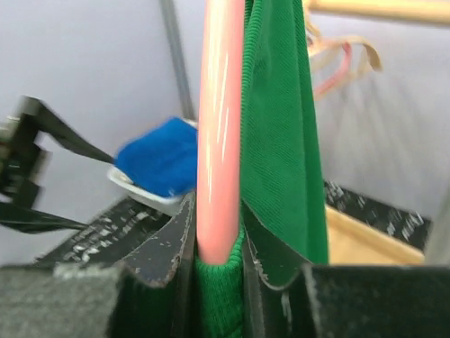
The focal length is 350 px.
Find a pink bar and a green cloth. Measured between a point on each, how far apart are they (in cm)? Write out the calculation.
Pink bar: pixel (221, 66), depth ≈ 9.6 cm
Green cloth: pixel (282, 178), depth ≈ 16.4 cm
Offset in the image plane ≈ 4.5 cm
Depth offset = 16.4 - 9.6 = 6.8 cm
Total distance = √(offset in the image plane² + depth offset²) = √(4.5² + 6.8²) = 8.2 cm
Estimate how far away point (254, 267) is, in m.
0.08
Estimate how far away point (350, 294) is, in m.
0.03
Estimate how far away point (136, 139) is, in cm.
112.8
